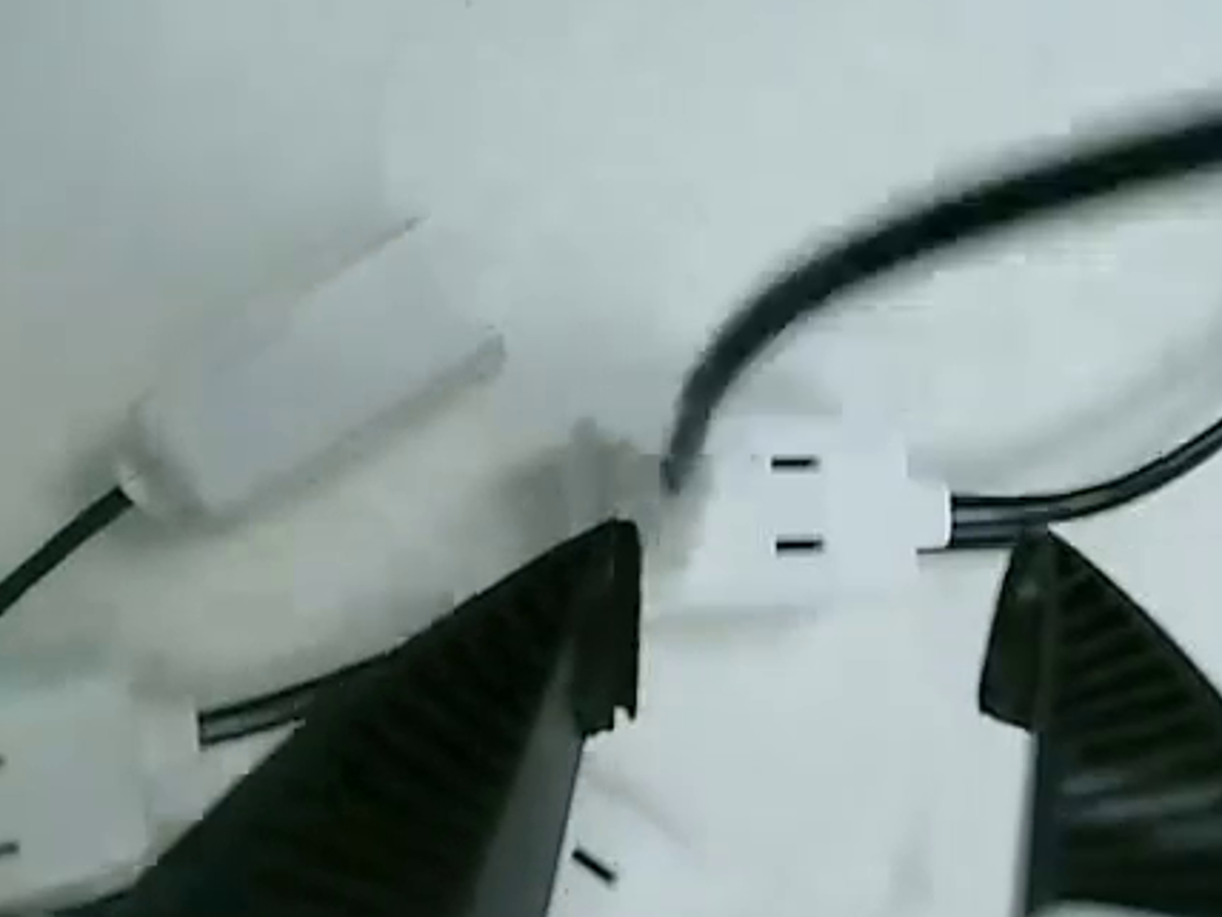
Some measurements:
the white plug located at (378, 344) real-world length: 5.0 centimetres
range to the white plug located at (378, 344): 17.2 centimetres
